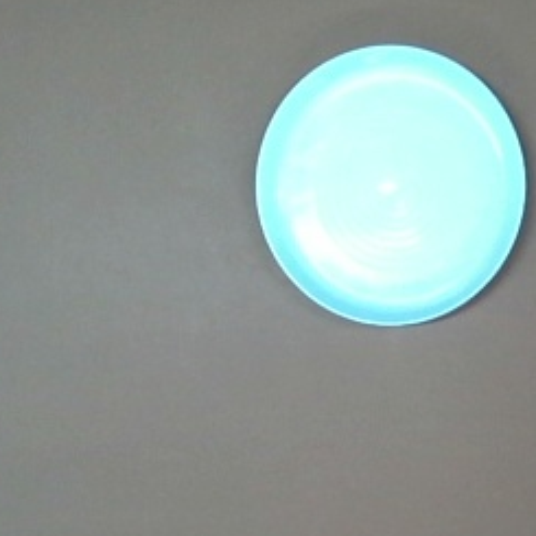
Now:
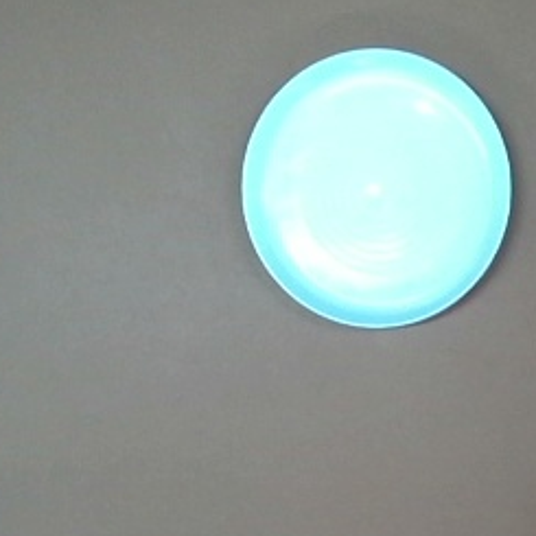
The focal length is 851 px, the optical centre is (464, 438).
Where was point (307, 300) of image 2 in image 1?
[319, 297]
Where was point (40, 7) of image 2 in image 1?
out of view
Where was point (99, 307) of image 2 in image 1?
[114, 298]
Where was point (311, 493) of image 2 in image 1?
[320, 488]
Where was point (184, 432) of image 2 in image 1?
[196, 424]
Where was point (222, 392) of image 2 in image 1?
[233, 386]
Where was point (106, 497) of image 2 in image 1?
[117, 487]
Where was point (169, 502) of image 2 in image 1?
[180, 493]
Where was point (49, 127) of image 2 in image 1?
[67, 119]
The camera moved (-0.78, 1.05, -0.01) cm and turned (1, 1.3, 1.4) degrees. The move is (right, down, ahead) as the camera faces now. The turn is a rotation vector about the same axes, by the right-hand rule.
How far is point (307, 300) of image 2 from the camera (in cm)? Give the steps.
In image 1: (319, 297)
Lens distortion: small
Corrected for the turn = (319, 297) rotated by (-1, -1.3, -1.4) degrees = (296, 315)
Shift in y = 315 − 300 = 15 px
Pixels from centre = 315 − 438 = -123 px
Depth = (focal length × move down − pixels from centre × move ahead) / shift = (851 × 1.05 − (-123) × (-0.01)) / 15 = (893.55 − 1.23) / 15 = 892.32 / 15 = 59.5 cm
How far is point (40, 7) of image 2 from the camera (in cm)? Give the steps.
In image 1: out of view, so can't triangulate
Estimated depth ≈ 58.6 cm
